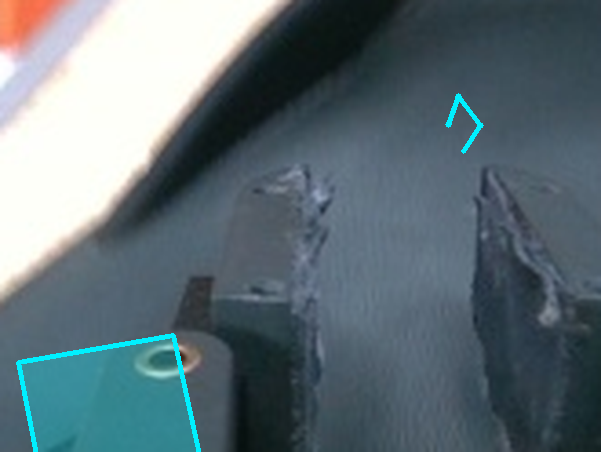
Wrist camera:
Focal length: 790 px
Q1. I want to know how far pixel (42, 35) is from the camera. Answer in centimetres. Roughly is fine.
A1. 18 centimetres

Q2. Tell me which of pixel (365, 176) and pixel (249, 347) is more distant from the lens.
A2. pixel (365, 176)

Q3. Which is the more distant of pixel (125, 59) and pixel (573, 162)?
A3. pixel (125, 59)

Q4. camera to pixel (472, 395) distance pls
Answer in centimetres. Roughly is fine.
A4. 12 centimetres

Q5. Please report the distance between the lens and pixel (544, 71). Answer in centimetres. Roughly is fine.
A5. 16 centimetres

